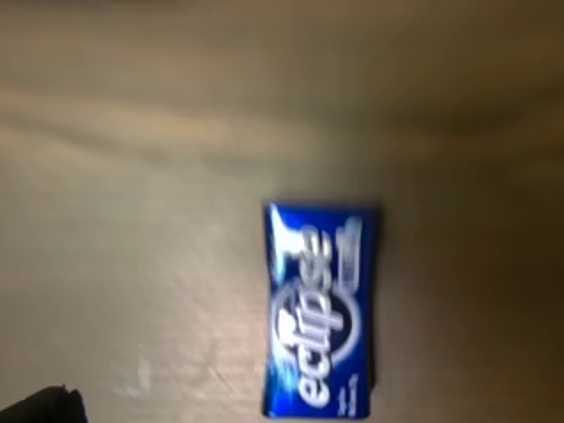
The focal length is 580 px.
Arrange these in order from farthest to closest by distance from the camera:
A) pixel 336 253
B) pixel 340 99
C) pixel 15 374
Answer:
pixel 15 374 > pixel 340 99 > pixel 336 253

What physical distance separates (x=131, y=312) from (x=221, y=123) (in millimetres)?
80

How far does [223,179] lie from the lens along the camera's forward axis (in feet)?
0.733

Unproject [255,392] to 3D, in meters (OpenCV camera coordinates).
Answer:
(-0.010, 0.070, 0.228)

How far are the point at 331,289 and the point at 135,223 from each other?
0.266 feet

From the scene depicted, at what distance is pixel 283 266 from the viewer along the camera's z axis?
0.652 ft

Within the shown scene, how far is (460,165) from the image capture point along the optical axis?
0.699 feet

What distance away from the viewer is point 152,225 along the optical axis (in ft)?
0.747

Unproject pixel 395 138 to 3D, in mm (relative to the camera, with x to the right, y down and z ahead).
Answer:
(43, -27, 215)

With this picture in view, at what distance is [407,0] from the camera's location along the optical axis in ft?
0.693

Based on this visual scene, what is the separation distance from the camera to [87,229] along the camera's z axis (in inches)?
9.08

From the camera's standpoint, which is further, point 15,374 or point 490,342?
point 15,374

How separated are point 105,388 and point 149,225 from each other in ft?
0.216

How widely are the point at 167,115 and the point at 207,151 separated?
2.0 centimetres

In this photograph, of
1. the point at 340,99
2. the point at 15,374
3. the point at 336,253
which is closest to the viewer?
the point at 336,253

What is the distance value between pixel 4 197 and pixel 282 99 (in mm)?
111

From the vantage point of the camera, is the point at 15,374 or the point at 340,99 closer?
the point at 340,99

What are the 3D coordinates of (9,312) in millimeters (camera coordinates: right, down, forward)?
(-103, 39, 236)

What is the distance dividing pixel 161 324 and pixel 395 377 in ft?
0.303

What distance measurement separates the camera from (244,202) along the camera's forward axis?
0.732ft

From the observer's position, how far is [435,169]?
214 millimetres

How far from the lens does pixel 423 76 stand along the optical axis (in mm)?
212

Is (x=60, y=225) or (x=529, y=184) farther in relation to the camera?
(x=60, y=225)
